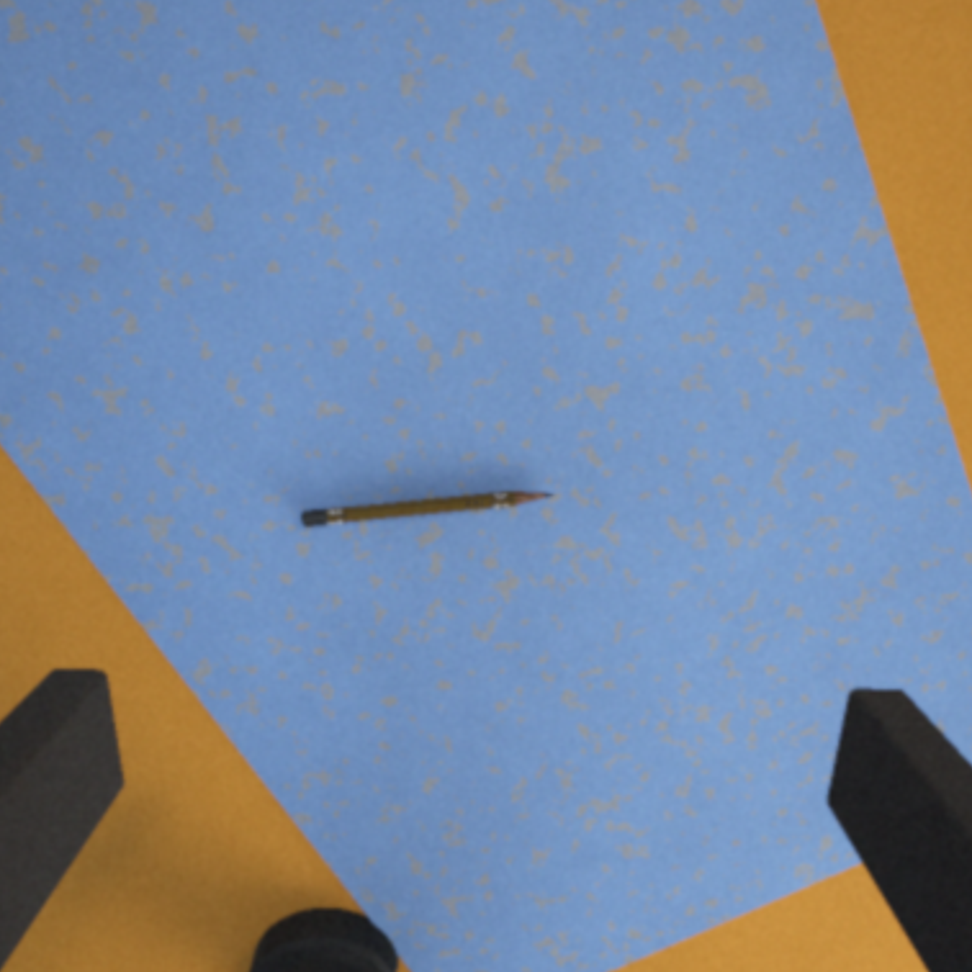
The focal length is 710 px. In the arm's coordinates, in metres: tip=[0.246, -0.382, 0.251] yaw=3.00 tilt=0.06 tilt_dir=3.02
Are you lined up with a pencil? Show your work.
Pencil: at (417, 507)
Going straight down, the gripper lands at: (450, 383)
Gap right in the picture: about -0.016 m
Gap up in the picture: about -0.061 m
Picture right, in the arm's axes = (cos(yaw), sin(yaw)) = (cos(3.00), sin(3.00)) = (-0.990, 0.141)
Picture up, in the arm's axes = (-sin(yaw), cos(yaw)) = (-0.141, -0.990)
Move = gap right * picture right + gap up * picture up = -0.016 * (-0.990, 0.141) + (-0.061) * (-0.141, -0.990) = (0.024, 0.058) m
Goal = tip + move = (0.246, -0.382) + (0.024, 0.058) = (0.270, -0.324) m
Distance to move = sqrt(0.024^2 + 0.058^2) = 0.063 m
Lined up (within 0.02 m)? 0.063 >= 0.02, so no
